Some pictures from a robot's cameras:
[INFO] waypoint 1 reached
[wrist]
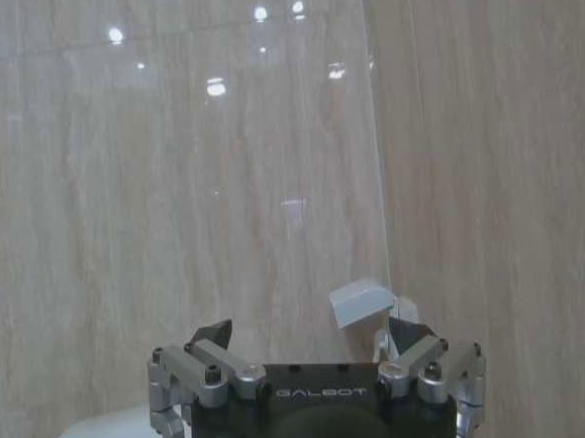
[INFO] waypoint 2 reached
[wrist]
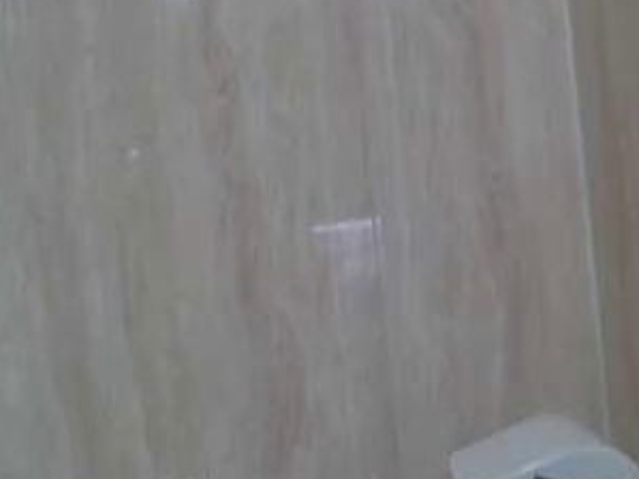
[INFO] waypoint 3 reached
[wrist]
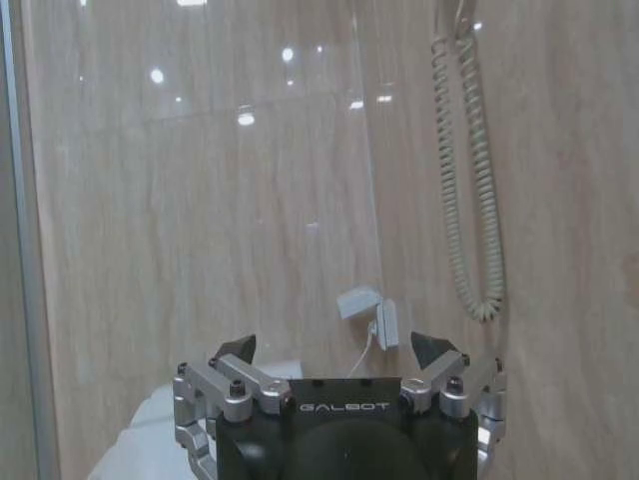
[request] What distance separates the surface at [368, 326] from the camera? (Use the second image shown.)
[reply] 23 in or so.
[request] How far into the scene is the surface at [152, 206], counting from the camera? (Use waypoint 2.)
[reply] Approximately 23 in.
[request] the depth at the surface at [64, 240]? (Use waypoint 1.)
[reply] Estimated at 29 in.
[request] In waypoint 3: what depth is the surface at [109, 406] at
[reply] Somewhere near 38 in.
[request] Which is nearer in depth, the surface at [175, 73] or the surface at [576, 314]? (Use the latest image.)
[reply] Looks like the surface at [576, 314].
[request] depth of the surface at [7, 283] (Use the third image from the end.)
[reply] That's 29 in.
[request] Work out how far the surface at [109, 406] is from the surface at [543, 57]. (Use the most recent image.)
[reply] Best guess: 47 in.
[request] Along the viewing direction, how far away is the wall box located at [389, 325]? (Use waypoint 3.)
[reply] About 35 in.
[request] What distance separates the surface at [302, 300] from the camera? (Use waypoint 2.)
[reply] Close to 23 in.
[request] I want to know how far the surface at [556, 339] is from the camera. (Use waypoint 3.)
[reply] Its depth is about 11 in.
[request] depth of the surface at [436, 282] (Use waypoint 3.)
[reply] I'd say 22 in.
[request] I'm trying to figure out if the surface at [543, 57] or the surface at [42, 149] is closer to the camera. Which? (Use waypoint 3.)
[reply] The surface at [543, 57] is the nearer one.
